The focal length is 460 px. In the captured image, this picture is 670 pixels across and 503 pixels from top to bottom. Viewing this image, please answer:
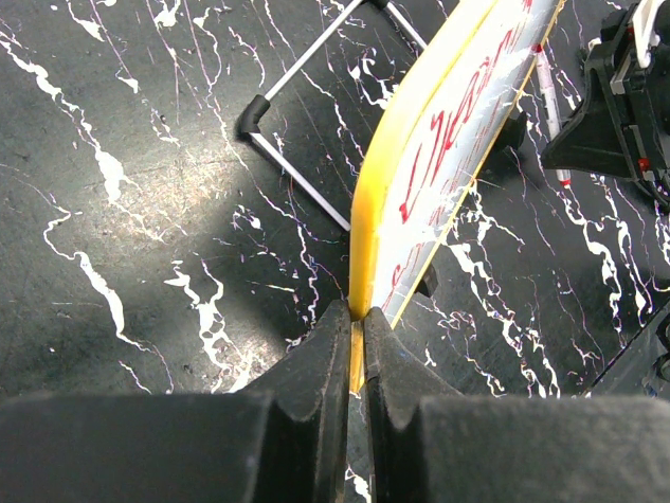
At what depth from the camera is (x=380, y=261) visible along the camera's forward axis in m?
0.117

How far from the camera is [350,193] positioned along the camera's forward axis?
319mm

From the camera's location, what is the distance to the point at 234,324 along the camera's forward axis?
28.3cm

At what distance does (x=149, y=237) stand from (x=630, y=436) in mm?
269

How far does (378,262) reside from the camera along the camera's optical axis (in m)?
0.115

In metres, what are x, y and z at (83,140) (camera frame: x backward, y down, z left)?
(-0.255, -0.060, 0.136)

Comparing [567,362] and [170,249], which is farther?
[567,362]

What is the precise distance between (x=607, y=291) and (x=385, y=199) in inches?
16.91

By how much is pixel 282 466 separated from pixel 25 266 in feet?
0.829

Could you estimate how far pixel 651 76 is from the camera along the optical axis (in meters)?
0.251

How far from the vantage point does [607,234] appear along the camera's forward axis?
432 mm

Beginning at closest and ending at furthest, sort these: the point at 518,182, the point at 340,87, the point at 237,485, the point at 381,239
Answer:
the point at 237,485, the point at 381,239, the point at 340,87, the point at 518,182

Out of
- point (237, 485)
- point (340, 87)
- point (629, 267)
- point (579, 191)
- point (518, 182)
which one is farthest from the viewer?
point (629, 267)

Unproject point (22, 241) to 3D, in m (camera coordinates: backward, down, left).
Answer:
(-0.242, -0.005, 0.159)

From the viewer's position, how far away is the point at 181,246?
0.896ft

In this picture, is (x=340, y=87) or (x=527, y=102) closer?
(x=340, y=87)

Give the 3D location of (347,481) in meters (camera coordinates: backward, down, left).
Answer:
(-0.309, 0.157, -0.009)

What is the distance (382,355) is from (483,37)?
0.079m

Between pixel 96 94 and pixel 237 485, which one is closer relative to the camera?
pixel 237 485

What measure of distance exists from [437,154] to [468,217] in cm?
24.0

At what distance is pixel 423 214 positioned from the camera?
17.1 cm

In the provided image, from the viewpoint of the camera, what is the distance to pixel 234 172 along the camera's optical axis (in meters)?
0.288

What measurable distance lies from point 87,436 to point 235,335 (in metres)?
0.258
